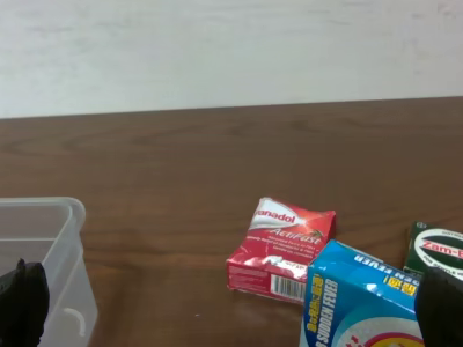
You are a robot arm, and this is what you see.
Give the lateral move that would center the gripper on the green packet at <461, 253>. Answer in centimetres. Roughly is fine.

right: 18 centimetres

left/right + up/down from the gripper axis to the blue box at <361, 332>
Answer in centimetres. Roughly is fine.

right: 6 centimetres, then down: 8 centimetres

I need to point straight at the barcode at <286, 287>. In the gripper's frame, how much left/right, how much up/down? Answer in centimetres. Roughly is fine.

right: 4 centimetres, then down: 13 centimetres

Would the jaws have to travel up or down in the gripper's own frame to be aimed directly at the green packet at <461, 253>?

down

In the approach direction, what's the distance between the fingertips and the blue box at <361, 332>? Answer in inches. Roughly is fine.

roughly 2 inches

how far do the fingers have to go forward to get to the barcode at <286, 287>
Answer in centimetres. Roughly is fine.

roughly 14 centimetres

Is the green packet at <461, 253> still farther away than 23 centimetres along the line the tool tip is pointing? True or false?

false

